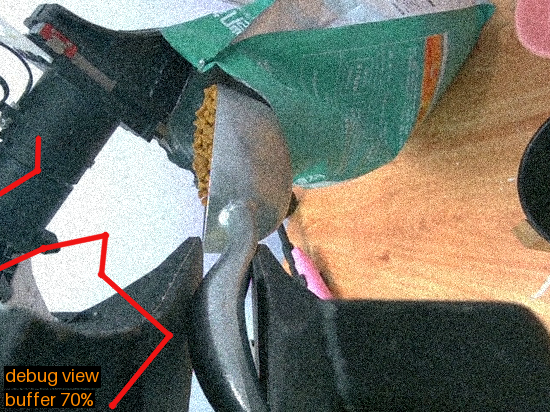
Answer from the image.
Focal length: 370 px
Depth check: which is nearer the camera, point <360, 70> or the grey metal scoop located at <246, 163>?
The nearer one is the grey metal scoop located at <246, 163>.
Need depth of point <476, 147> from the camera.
Its depth is about 0.429 meters.
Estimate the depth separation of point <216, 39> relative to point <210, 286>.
Roughly 0.150 meters farther from the camera.
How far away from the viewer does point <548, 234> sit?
The depth is 0.298 meters.
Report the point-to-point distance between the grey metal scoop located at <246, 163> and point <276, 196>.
It comes to 0.020 meters.
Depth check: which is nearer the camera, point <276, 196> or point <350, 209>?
That's point <276, 196>.
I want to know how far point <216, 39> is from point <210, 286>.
About 0.208 meters.
